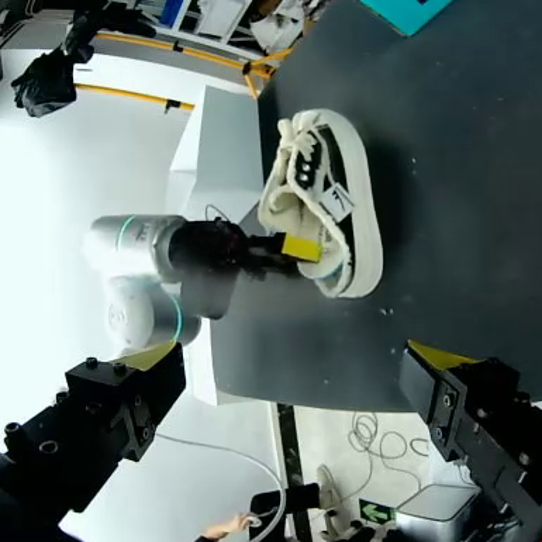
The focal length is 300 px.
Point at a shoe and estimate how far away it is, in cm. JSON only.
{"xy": [318, 202], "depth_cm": 30.0}
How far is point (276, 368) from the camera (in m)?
0.474
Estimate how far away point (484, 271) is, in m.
0.211
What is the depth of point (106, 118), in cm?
155.2
